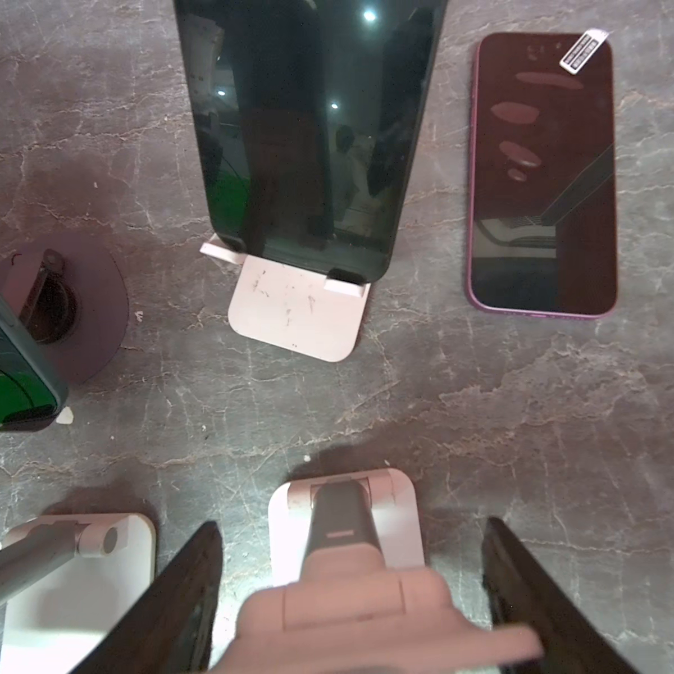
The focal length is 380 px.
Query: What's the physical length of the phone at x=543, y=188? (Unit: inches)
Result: 5.9
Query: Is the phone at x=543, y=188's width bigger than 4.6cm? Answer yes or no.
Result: yes
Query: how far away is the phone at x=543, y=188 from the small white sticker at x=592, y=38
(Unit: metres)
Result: 0.087
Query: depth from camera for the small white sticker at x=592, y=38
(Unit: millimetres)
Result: 206
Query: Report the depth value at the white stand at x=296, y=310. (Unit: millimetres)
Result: 191
